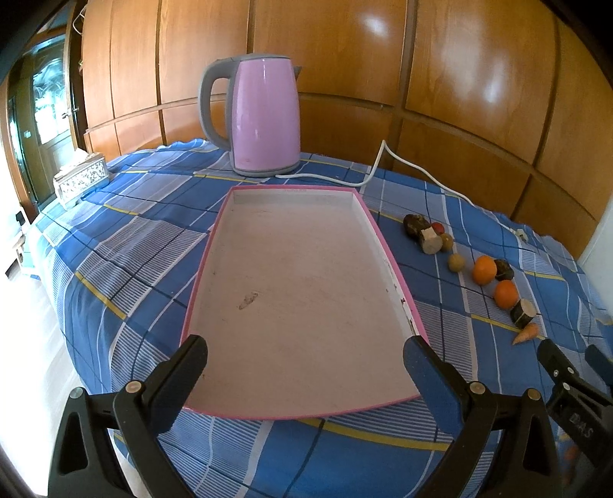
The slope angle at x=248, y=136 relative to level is 87°.
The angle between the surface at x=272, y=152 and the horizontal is 83°.
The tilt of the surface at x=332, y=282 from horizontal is 1°.
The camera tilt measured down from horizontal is 40°.
